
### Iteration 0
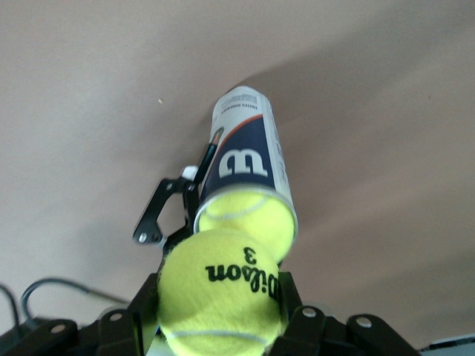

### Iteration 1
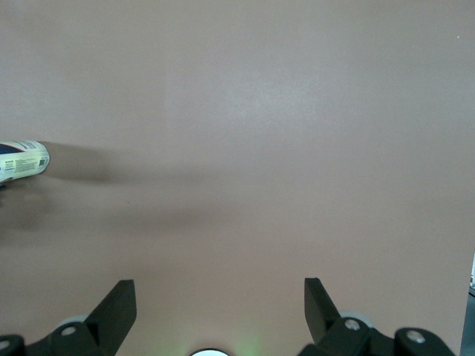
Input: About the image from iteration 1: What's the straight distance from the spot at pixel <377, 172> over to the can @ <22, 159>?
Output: 74.3 centimetres
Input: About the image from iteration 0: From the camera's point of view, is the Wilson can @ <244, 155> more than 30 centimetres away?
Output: no
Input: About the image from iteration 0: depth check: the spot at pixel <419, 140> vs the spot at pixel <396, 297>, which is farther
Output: the spot at pixel <396, 297>
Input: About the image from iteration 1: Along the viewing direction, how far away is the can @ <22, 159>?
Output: 52.9 centimetres
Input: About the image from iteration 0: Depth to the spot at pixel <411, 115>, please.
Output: 36.3 centimetres
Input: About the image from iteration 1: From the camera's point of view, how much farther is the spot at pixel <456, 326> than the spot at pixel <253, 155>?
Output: 10.8 centimetres
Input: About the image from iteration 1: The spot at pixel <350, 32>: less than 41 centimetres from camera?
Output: no
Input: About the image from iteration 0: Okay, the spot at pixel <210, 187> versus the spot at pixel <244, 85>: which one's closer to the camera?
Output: the spot at pixel <210, 187>
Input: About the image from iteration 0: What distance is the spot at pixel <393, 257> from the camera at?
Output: 52.3 centimetres
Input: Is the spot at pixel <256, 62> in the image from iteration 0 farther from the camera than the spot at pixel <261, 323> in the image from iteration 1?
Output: no
